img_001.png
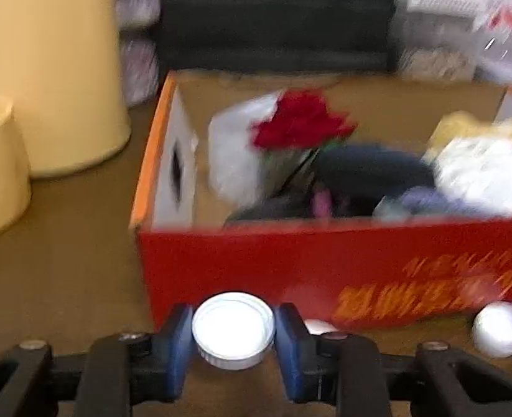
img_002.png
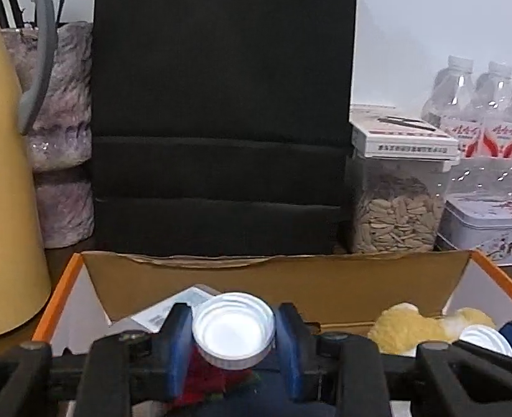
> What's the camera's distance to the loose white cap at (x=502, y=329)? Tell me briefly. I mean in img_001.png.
Maybe 21.2 centimetres.
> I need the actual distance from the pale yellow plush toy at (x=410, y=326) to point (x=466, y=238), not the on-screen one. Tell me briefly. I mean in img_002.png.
22.7 centimetres
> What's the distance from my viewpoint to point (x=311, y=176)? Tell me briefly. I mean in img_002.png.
Looks like 46.0 centimetres.
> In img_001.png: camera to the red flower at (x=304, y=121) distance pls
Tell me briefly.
Roughly 25.6 centimetres from the viewpoint.
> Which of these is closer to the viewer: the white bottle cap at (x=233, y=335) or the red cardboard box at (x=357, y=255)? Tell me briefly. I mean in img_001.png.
The white bottle cap, by the look of it.
